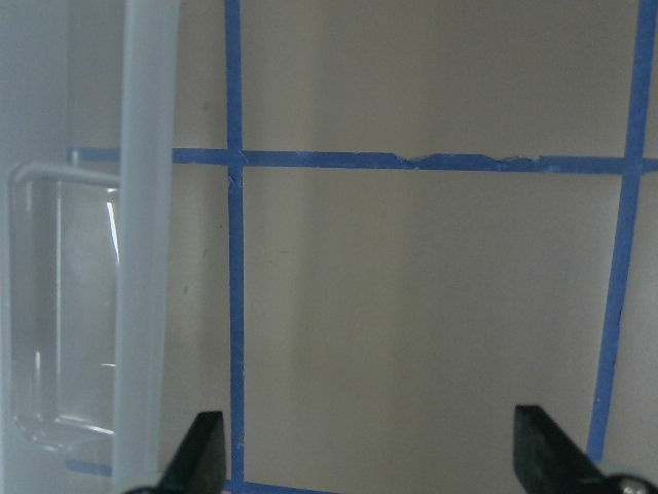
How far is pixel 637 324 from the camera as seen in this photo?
29.1cm

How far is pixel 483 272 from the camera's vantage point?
0.299 m

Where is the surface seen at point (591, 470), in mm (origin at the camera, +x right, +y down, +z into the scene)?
(60, 52, 110)

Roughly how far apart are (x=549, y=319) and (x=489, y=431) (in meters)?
0.085

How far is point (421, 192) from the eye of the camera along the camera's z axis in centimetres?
29.7

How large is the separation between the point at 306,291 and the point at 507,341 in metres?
0.133

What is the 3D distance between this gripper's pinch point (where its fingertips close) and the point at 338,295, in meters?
0.159

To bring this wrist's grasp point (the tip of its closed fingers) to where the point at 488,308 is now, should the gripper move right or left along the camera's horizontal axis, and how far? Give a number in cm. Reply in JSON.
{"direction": "right", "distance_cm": 8.8}

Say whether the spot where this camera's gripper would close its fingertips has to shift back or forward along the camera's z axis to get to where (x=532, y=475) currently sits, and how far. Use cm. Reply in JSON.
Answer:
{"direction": "back", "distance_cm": 2.7}

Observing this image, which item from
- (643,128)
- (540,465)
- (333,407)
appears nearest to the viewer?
(540,465)

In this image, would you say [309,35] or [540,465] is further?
[309,35]

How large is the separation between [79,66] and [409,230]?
243 mm

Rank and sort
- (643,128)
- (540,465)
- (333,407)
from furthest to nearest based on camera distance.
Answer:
(333,407) > (643,128) > (540,465)

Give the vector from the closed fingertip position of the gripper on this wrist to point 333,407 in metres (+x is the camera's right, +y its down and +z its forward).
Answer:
(-0.010, 0.053, 0.171)

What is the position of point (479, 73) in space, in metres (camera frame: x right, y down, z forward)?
(0.087, -0.101, 0.280)

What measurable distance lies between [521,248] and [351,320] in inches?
4.60

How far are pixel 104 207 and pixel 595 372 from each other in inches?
13.45

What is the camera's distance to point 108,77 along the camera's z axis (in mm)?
314

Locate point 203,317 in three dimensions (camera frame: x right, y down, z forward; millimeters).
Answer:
(-89, 49, 334)

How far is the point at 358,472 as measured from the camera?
338mm

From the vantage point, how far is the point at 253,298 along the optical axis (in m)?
0.326

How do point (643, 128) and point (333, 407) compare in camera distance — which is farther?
point (333, 407)

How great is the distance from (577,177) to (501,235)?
0.178 ft

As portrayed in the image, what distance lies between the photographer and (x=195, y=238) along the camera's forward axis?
324mm

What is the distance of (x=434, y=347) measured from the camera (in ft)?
1.026

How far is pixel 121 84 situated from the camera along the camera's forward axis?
1.030 ft

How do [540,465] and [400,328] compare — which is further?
[400,328]
